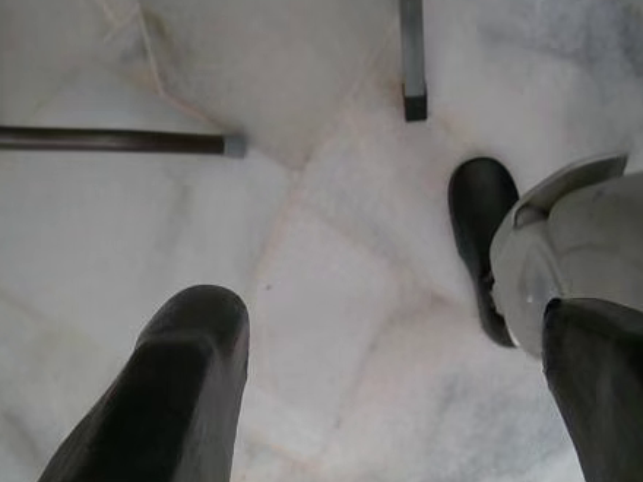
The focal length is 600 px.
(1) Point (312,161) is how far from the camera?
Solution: ~24.7 inches.
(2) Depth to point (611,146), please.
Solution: ~23.0 inches.
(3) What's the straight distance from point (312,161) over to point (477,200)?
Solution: ~6.9 inches.
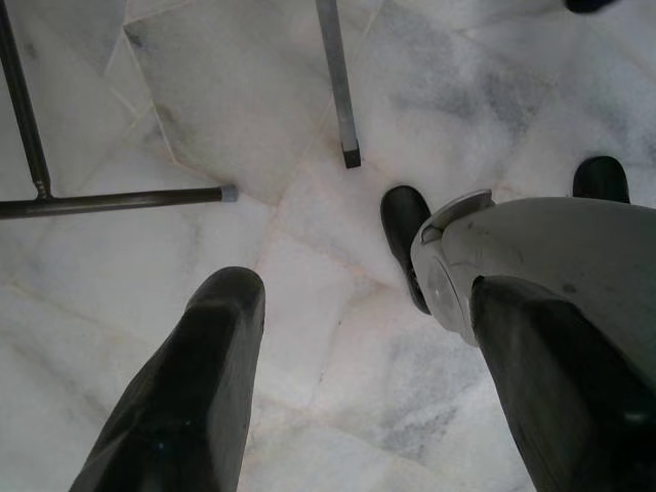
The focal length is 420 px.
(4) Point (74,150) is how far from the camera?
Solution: ~24.8 inches.
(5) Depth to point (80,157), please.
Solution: ~24.8 inches.
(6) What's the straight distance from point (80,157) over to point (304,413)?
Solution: ~20.9 inches.
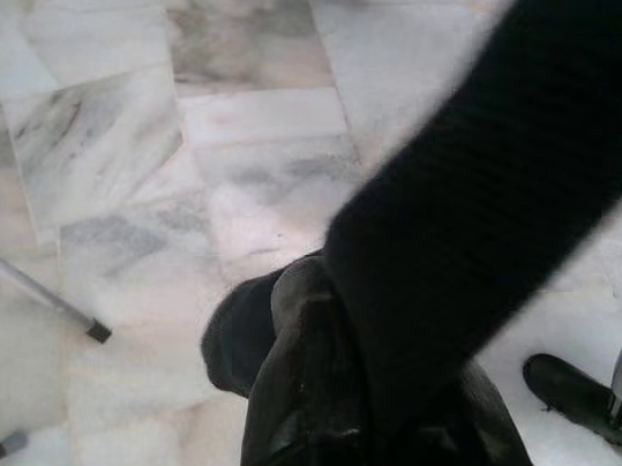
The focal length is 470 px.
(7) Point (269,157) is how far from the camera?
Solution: ~34.4 inches.
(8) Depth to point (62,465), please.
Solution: ~26.9 inches.
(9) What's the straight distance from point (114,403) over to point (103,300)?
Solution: ~6.7 inches.
